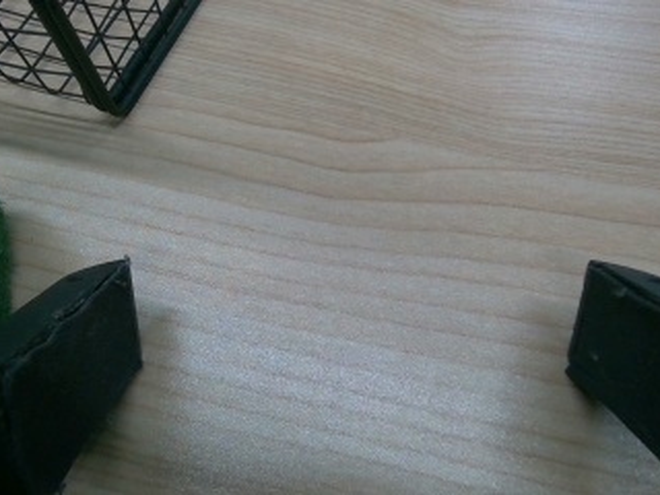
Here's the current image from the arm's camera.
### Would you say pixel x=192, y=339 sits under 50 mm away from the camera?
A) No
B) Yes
A

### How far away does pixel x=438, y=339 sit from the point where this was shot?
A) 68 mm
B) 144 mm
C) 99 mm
C

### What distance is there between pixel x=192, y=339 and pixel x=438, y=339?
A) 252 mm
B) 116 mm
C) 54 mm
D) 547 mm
C

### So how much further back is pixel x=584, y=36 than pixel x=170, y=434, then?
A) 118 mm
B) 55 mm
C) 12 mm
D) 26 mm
B

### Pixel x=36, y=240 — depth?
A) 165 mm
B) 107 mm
B

